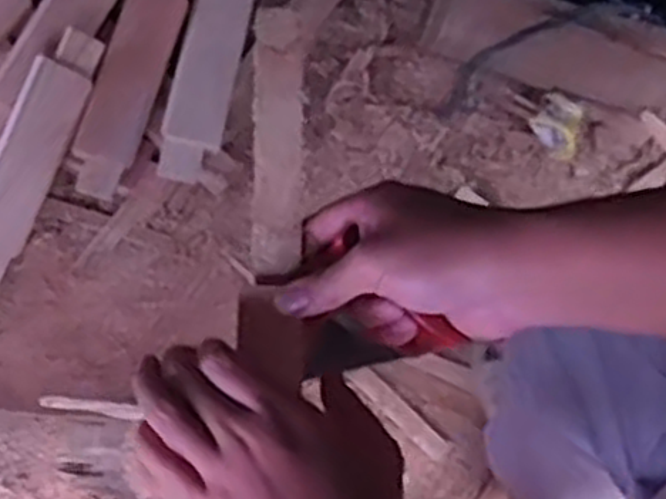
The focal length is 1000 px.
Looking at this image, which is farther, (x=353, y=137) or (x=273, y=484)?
(x=353, y=137)

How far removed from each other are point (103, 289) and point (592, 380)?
0.74 meters

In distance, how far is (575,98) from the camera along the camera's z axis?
1387 mm

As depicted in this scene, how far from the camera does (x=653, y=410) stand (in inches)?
26.18

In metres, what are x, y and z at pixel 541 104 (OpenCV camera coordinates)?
(0.275, -0.192, 1.383)

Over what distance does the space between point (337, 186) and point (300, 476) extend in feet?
2.95

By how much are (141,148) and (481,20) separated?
17.86 inches

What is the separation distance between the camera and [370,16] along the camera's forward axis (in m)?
1.41

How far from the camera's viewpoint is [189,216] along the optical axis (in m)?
1.32

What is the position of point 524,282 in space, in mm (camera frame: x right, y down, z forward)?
(92, 16, 496)

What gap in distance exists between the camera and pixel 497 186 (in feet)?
4.53

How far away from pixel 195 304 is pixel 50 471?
2.298 feet

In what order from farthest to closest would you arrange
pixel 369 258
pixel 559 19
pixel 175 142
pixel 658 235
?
pixel 175 142, pixel 559 19, pixel 369 258, pixel 658 235

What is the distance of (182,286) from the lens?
1297 mm

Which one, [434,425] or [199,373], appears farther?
[434,425]

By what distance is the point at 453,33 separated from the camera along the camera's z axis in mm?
1278

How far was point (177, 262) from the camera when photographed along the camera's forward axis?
1305 millimetres

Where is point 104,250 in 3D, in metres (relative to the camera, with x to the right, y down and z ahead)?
(-0.302, 0.002, 1.307)

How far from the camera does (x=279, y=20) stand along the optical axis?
0.59 m

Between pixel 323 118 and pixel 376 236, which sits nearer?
pixel 376 236

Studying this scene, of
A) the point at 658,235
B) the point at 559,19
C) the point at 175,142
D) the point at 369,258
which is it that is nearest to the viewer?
the point at 658,235

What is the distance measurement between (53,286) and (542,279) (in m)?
0.93

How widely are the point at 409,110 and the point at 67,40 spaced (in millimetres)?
461
